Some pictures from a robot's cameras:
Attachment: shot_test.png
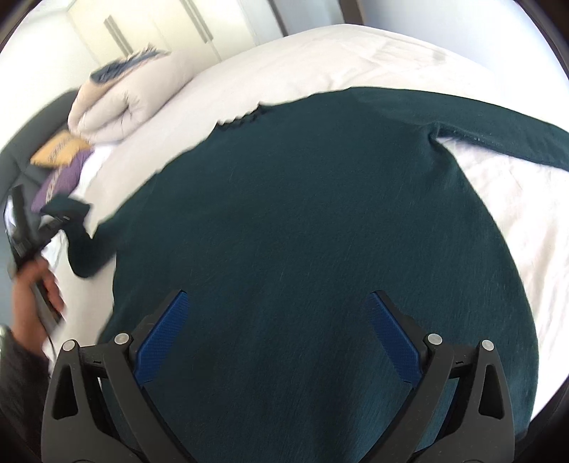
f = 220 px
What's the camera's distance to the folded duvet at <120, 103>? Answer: around 79.9 centimeters
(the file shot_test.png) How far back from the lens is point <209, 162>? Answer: around 35.3 centimeters
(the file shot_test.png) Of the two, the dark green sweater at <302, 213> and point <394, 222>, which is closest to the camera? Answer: point <394, 222>
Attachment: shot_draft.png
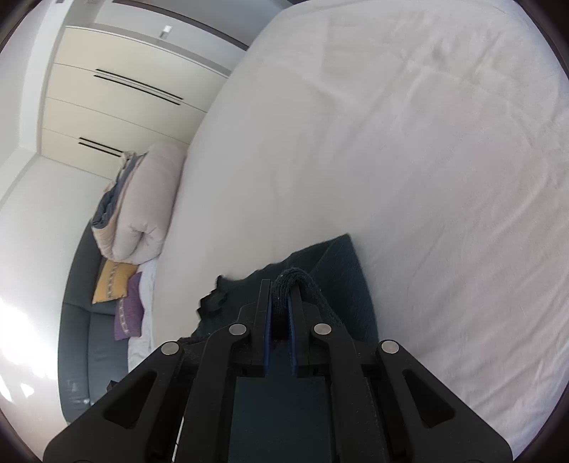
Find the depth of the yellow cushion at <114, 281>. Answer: around 115.9 centimeters
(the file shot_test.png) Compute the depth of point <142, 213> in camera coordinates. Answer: around 36.0 centimeters
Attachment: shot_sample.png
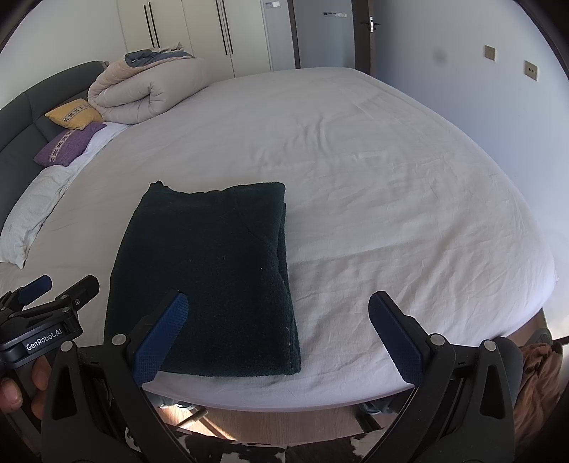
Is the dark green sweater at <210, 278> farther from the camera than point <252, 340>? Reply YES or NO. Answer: YES
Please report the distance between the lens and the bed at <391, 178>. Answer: around 35.7 centimeters
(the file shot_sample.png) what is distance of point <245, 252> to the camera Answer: around 24.9 centimeters
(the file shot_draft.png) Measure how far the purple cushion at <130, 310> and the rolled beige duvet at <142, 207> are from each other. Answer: around 64.6 centimeters
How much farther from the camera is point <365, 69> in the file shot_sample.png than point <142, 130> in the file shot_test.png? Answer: 73.5 centimeters
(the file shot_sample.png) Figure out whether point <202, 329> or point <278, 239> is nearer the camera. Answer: point <202, 329>
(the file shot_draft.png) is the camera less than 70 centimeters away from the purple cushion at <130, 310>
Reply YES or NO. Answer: NO
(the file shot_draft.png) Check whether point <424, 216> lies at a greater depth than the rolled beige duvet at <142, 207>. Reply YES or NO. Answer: NO
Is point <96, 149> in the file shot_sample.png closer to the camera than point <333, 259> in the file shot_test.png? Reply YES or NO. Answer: NO
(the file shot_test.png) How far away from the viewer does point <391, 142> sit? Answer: around 24.4 centimeters
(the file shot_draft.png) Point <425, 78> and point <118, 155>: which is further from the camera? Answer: point <118, 155>
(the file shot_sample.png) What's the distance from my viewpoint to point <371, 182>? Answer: around 35.7 centimeters
